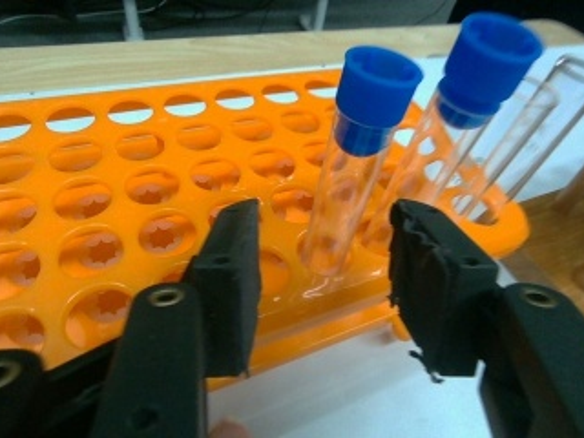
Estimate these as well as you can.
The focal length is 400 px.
I need to know which of point (x=347, y=371) and point (x=183, y=223) is farther from the camera.
=> point (x=347, y=371)
Is the distance from the camera to point (x=417, y=20) smaller than the distance from the camera to point (x=437, y=382)? True or false?
=> false
Give the depth of point (x=334, y=323) relative to the camera.
=> 14.2 centimeters
How far is point (x=417, y=20) to point (x=437, y=382)?
=> 224.1 centimeters
Tell me the distance from the viewpoint to point (x=550, y=79).
=> 11.5 centimeters
